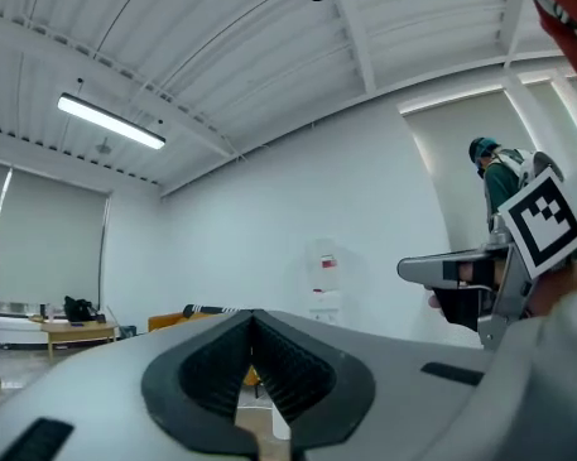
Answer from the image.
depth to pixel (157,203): 2971 millimeters
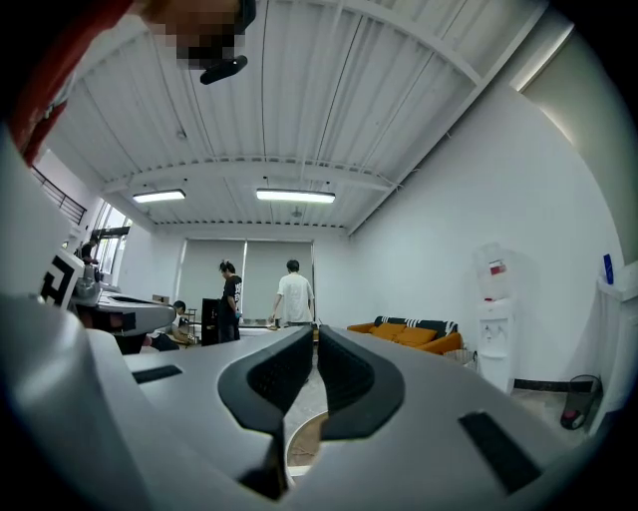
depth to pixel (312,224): 3736 millimeters
